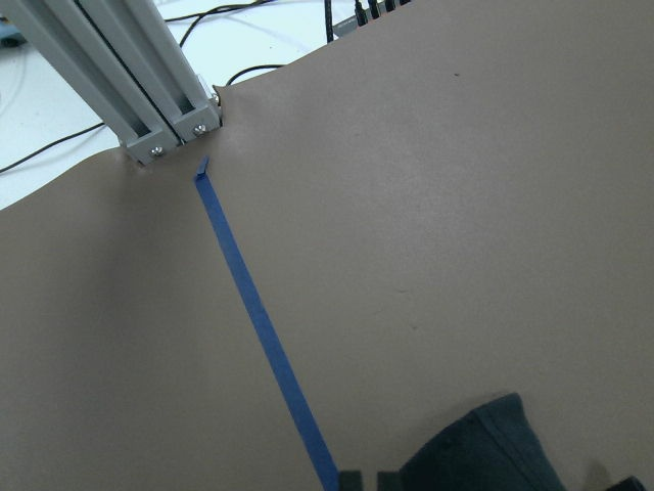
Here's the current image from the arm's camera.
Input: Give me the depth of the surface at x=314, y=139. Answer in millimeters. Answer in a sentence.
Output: It's 318 millimetres away.
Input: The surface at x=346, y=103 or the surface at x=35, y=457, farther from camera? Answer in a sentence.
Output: That's the surface at x=346, y=103.
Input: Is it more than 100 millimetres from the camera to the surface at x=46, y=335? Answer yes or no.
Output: Yes
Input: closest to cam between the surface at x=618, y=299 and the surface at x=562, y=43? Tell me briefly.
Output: Looks like the surface at x=618, y=299.
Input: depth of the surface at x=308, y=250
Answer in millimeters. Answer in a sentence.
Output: I'd say 285 millimetres.
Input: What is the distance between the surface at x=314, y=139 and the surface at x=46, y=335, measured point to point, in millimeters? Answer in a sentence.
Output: That's roughly 210 millimetres.
